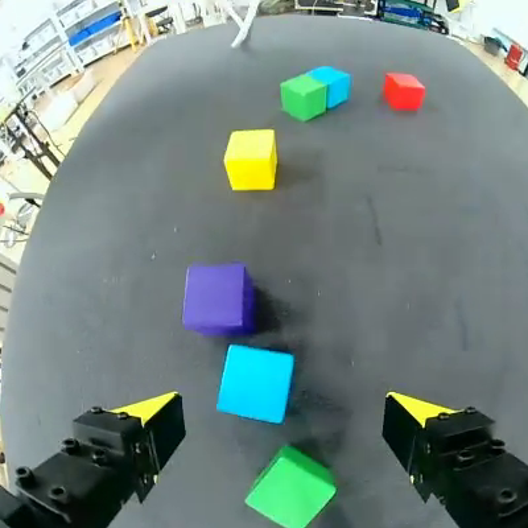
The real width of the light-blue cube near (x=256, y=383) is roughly 31 mm.
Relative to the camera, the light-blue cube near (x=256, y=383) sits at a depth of 116 mm.
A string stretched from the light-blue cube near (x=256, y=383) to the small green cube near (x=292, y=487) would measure 50 mm.
